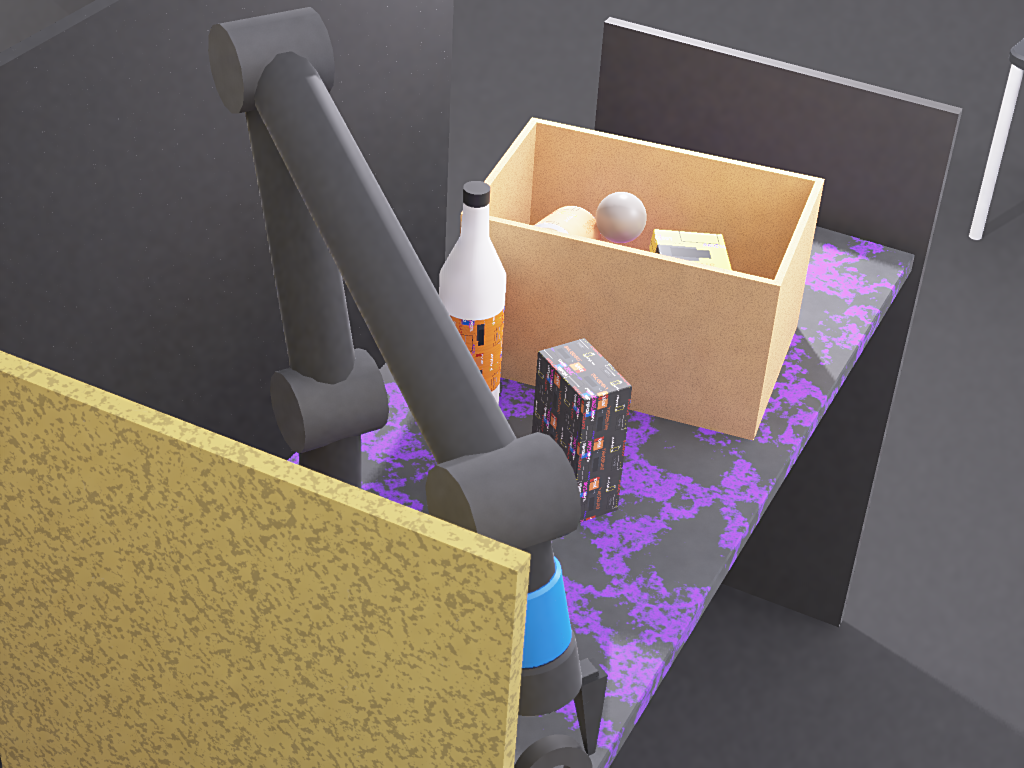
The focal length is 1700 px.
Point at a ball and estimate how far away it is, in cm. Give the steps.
Pixel: (621, 217)
Edges: (596, 217), (646, 217)
Size in the image = 646 - 596 = 50 px
Actual size ≈ 6.1 cm
Depth = focal length · actual size / size in the image = 1700 · 6.1 / 50 = 207.4 cm
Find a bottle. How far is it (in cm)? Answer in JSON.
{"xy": [476, 286], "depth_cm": 190.2}
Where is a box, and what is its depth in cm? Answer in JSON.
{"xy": [584, 419], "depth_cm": 179.1}
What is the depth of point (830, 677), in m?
2.751
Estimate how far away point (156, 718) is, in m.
1.454
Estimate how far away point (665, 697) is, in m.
2.697
